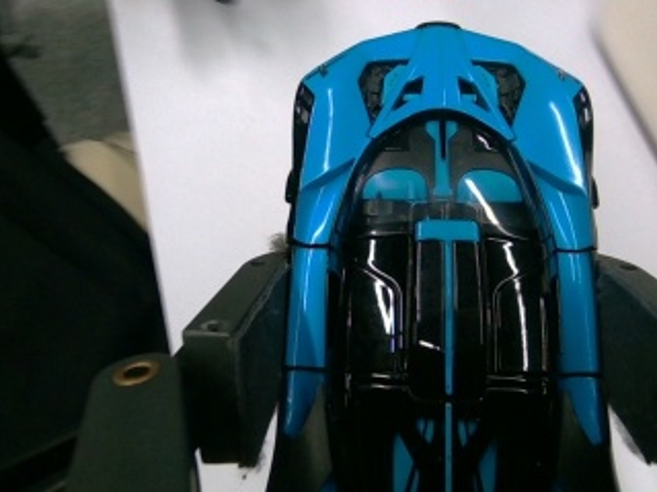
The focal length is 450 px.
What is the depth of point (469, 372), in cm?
7.3
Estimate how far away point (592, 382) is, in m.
0.076
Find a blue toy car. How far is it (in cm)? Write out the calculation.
Pixel: (442, 339)
Edge pixels: (292, 256), (592, 256)
Apparent size = 592 − 292 = 300 px
Real size ≈ 5.4 cm
Depth = focal length × real size / apparent size = 450 × 5.4 / 300 = 8.1 cm
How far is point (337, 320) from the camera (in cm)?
8.0
